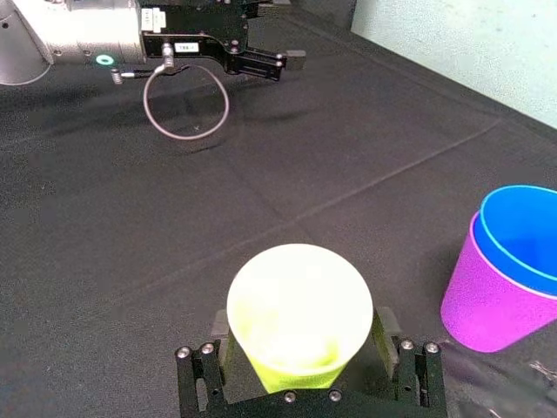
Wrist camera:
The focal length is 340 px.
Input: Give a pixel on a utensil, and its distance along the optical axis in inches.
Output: This photo doesn't show any utensil.
Input: Estimate how far from the lens the point at <112, 50> is. Reply in plain English.
Output: Looking through the camera, the point at <112, 50> is about 11.8 in away.
Input: Report the point-to-point distance between the yellow-green cup near <298, 300> and the point at <412, 109>. Reply in plain English.
Output: The straight-line distance between the yellow-green cup near <298, 300> and the point at <412, 109> is 13.4 in.
